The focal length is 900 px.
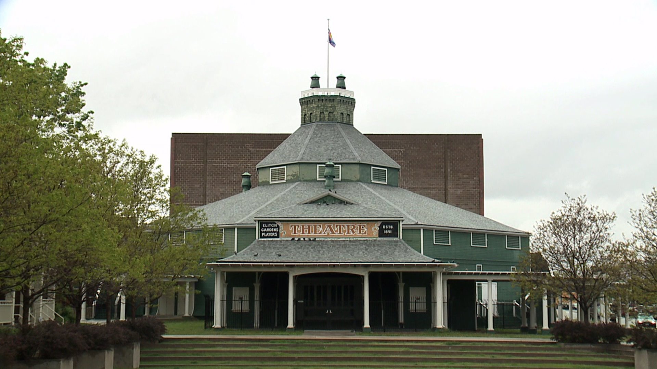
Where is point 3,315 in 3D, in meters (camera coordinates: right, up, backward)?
(-12.64, -5.11, -35.03)

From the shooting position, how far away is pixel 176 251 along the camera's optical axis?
3722cm

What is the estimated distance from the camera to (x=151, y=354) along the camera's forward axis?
3195 centimetres

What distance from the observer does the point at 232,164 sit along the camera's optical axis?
7581cm

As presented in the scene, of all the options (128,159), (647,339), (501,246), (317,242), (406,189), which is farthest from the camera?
(406,189)

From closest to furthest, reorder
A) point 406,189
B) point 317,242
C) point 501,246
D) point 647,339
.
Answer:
point 647,339 → point 317,242 → point 501,246 → point 406,189

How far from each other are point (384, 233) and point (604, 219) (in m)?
11.3

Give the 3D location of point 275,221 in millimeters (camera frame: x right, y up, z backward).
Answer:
(-2697, -1882, -45625)

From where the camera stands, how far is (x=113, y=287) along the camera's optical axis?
32.8 metres

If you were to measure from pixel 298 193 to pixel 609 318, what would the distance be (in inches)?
930

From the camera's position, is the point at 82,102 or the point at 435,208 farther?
the point at 435,208

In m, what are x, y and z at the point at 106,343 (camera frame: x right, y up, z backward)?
(-6.72, -4.82, -27.31)

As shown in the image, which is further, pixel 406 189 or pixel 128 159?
pixel 406 189

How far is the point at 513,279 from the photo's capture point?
41.6m

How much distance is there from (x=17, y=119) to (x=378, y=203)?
102ft

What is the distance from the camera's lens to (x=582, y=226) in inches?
1524

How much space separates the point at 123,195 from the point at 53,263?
719 centimetres

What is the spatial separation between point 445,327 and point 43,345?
964 inches

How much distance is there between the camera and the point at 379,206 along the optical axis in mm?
51438

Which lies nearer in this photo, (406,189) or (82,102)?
(82,102)

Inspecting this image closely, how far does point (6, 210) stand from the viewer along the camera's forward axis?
20688 millimetres

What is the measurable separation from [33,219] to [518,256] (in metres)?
35.8

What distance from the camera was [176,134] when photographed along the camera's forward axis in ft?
250
